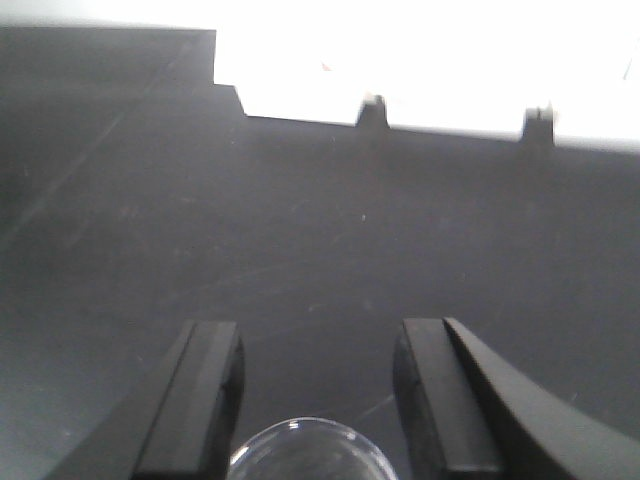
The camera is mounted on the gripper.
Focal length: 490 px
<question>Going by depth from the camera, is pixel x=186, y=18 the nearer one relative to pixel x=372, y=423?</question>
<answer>no</answer>
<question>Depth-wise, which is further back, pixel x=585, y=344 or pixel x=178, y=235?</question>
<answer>pixel x=178, y=235</answer>
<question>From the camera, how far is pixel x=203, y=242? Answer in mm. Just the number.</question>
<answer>418</answer>
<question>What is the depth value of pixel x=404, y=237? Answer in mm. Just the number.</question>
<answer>398</answer>
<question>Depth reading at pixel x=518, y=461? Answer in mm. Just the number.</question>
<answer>82</answer>
